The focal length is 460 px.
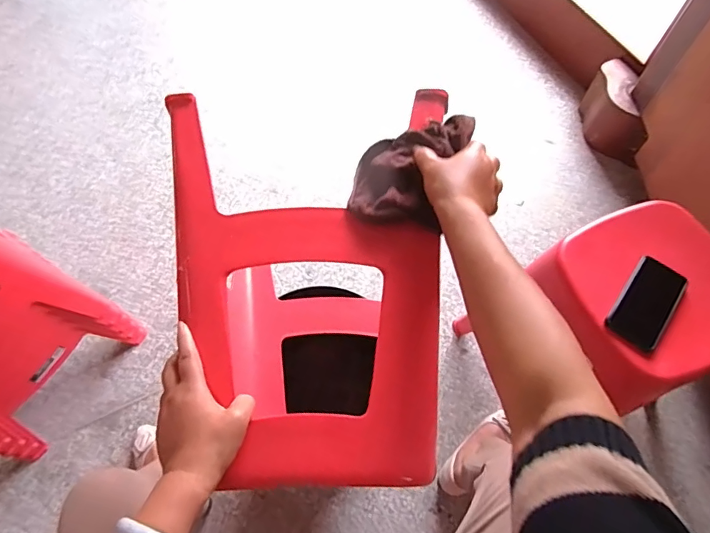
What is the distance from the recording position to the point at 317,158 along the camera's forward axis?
1534mm

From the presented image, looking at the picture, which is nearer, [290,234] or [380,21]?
[290,234]

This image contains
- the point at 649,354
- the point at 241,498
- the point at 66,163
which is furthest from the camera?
the point at 66,163

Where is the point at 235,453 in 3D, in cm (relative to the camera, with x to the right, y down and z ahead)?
(-11.8, 18.4, 45.2)

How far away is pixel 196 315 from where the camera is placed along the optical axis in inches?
20.53

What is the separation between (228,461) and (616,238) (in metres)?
0.704

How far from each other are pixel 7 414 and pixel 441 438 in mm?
920

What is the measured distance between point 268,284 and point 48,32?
156.5 centimetres

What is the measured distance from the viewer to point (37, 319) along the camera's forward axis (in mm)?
877

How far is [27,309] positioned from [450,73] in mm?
1468

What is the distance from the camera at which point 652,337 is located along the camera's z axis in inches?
28.50

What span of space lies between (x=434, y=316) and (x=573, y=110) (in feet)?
4.389

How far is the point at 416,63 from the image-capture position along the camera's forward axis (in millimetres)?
1727

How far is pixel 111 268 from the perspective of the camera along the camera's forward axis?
1.274m

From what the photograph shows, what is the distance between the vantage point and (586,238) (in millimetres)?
792

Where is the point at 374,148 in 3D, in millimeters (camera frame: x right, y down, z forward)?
(25, -150, 585)

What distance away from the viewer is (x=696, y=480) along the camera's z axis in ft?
3.367

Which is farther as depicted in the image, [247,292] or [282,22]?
[282,22]

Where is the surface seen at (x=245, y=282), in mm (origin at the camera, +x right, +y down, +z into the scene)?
(-200, 29, 840)

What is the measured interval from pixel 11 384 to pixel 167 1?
1506 millimetres

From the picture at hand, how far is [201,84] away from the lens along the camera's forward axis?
1608mm

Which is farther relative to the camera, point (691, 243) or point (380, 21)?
point (380, 21)

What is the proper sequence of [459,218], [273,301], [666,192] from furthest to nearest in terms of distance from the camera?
1. [666,192]
2. [273,301]
3. [459,218]
